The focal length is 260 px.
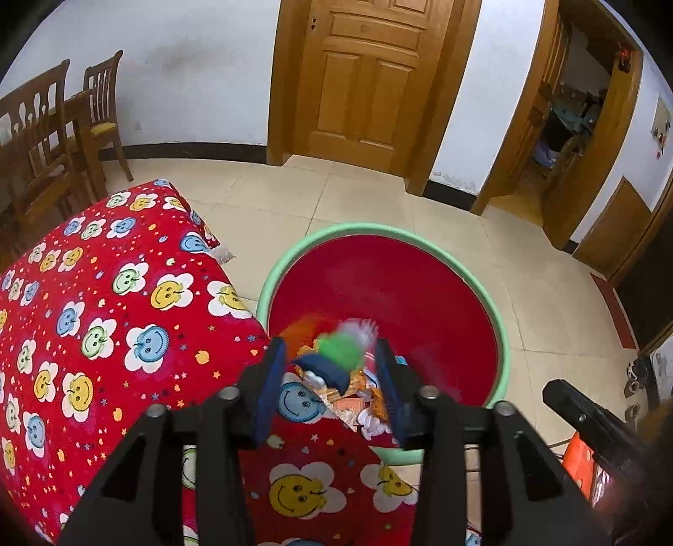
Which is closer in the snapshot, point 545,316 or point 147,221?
point 147,221

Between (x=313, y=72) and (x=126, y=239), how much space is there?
1.543m

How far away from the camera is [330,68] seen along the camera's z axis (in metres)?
1.150

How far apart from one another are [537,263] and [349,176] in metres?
1.332

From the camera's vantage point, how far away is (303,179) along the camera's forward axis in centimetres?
140.8

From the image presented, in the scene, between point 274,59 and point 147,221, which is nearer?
point 147,221

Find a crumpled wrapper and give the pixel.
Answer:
[343, 351]

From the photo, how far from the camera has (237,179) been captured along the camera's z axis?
1.338 meters

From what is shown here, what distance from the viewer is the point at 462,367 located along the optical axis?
257 mm

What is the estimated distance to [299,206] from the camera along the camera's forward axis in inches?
48.51

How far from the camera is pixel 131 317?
0.146 m

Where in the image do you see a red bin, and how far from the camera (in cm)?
[391,235], 29.2 cm

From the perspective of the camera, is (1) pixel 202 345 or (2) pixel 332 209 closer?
(1) pixel 202 345

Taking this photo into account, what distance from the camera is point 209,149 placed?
1.422 metres

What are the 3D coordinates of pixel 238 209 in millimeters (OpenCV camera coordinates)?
(-456, -328, 1155)

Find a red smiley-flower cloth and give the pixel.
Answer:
(105, 303)

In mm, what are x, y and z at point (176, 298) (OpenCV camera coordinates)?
(-114, 15, 163)

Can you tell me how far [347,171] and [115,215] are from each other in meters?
1.491

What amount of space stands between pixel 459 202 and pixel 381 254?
4.716 feet

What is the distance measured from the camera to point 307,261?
26.6cm
